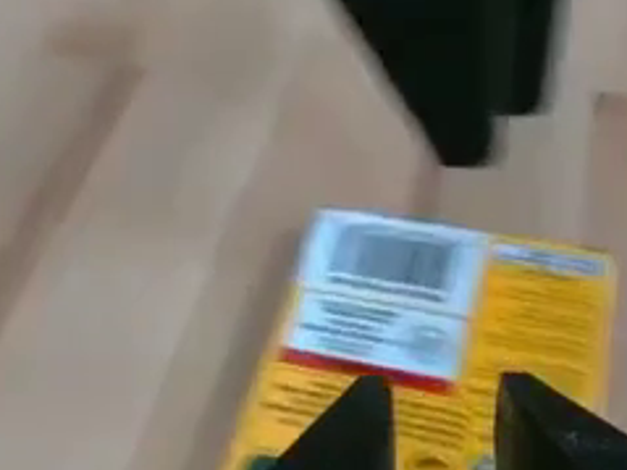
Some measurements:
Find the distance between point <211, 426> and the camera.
about 19.0 cm
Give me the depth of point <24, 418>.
about 19.6 cm
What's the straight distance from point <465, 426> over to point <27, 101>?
about 16.7 cm
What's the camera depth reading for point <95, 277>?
about 22.0 cm
